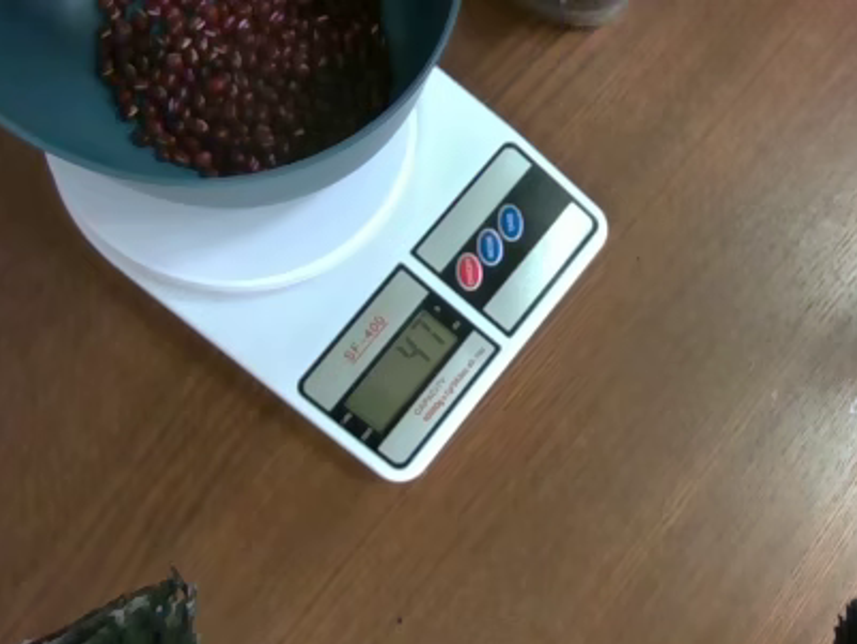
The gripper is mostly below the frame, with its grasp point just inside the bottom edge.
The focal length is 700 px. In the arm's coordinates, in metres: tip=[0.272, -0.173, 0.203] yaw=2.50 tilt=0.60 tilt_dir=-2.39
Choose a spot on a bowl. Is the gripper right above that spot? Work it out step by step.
Bowl: at (9, 46)
Spot straight below the gripper: (465, 529)
Gap right in the picture ≈ -0.160 m
Gap up in the picture ≈ 0.165 m
Picture right, in the arm's axes = (cos(yaw), sin(yaw)) = (cos(2.50), sin(2.50)) = (-0.801, 0.598)
Picture up, in the arm's axes = (-sin(yaw), cos(yaw)) = (-0.598, -0.801)
Move = gap right × picture right + gap up × picture up = -0.160 × (-0.801, 0.598) + 0.165 × (-0.598, -0.801) = (0.029, -0.228) m
Goal = tip + move = (0.272, -0.173) + (0.029, -0.228) = (0.301, -0.401) m
Distance to move = √(0.029² + (-0.228)²) = 0.230 m
Lined up (within 0.02 m)? 0.230 ≥ 0.02, so no
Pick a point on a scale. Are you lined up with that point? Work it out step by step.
Scale: at (377, 287)
Spot straight below the gripper: (465, 529)
Gap right in the picture ≈ -0.039 m
Gap up in the picture ≈ 0.101 m
Picture right, in the arm's axes = (cos(yaw), sin(yaw)) = (cos(2.50), sin(2.50)) = (-0.801, 0.598)
Picture up, in the arm's axes = (-sin(yaw), cos(yaw)) = (-0.598, -0.801)
Move = gap right × picture right + gap up × picture up = -0.039 × (-0.801, 0.598) + 0.101 × (-0.598, -0.801) = (-0.029, -0.104) m
Goal = tip + move = (0.272, -0.173) + (-0.029, -0.104) = (0.243, -0.277) m
Distance to move = √((-0.029)² + (-0.104)²) = 0.108 m
Lined up (within 0.02 m)? 0.108 ≥ 0.02, so no
